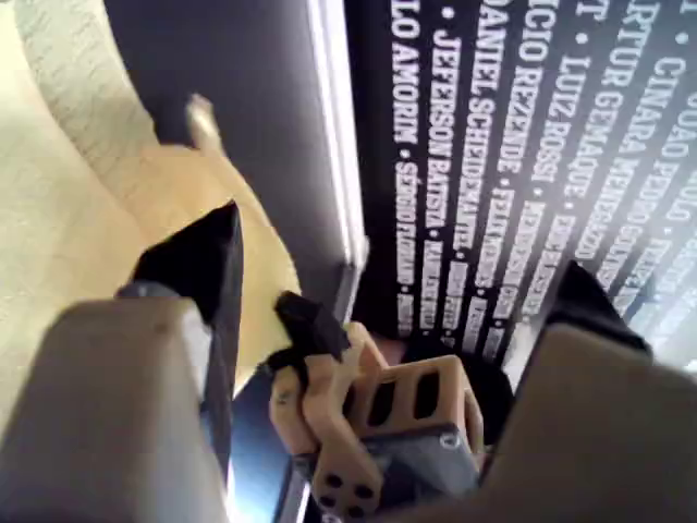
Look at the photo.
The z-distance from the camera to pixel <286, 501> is 26.3 inches.
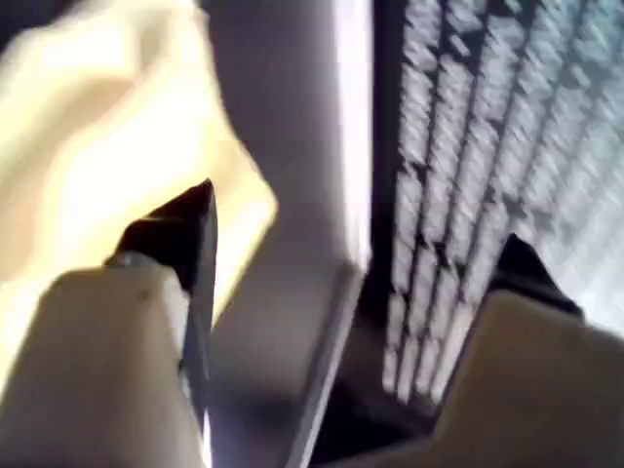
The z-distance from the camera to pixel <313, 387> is 29.0 inches.
